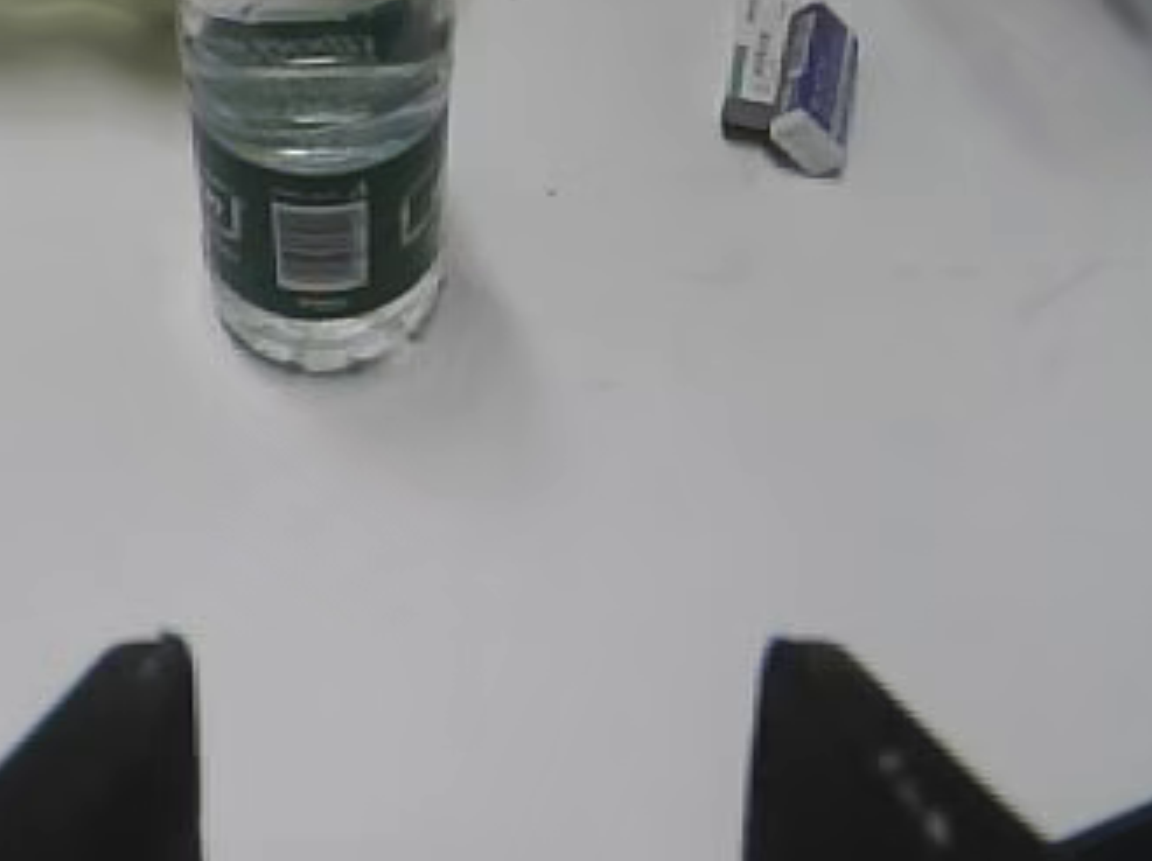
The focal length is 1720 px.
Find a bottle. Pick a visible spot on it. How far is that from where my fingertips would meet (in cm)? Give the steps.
Where the fingertips would meet: at (473, 806), depth ≈ 12.0 cm
Bottle: at (316, 15), depth ≈ 33.3 cm
Forward = object depth − fingertip depth = 33.3 − 12.0 = 21.3 cm
Right of the fingertips ≈ -2.5 cm
Down from the fingertips ≈ -9.0 cm
Straight-line distance = √(forward² + right² + down²) = √(21.3² + (-2.5)² + (-9.0)²) = 23.3 cm
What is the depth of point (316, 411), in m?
0.42
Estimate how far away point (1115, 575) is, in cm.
39.4
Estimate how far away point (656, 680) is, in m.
0.38
